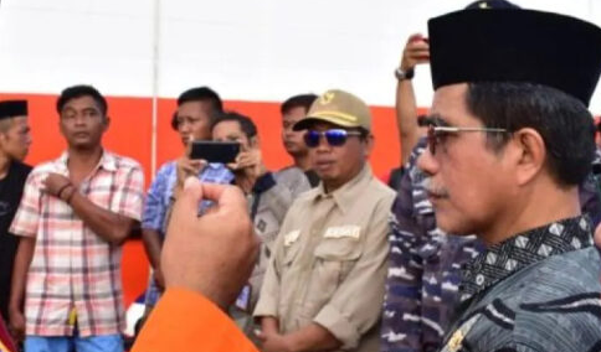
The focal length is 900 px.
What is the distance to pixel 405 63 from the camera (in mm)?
3638

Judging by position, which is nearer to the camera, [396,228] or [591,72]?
[591,72]

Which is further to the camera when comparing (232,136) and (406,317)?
(232,136)

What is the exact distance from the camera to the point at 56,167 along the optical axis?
4.62m

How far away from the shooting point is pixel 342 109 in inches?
153

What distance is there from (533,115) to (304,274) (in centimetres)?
201

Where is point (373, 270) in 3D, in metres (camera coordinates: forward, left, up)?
(3.60, -0.29, -0.38)

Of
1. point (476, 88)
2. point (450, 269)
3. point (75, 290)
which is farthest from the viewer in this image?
point (75, 290)

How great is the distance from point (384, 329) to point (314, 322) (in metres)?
0.27

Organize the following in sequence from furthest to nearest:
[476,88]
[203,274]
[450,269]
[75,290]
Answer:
1. [75,290]
2. [450,269]
3. [476,88]
4. [203,274]

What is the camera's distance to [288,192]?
4.61 m

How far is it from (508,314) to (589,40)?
2.08ft

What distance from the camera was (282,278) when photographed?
383 cm

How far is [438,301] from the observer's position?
10.8 feet

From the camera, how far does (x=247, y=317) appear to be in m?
4.34

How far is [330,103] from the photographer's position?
3927 millimetres

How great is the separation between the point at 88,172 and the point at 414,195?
1942 millimetres

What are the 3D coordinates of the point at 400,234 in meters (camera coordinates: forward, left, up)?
(3.52, -0.38, -0.23)

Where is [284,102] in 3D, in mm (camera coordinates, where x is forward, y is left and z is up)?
(5763, 101, 471)

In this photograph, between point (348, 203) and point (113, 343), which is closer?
point (348, 203)

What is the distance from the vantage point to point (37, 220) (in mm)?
4604

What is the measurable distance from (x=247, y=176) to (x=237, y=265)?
3.14m

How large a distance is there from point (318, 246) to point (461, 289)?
5.97 feet
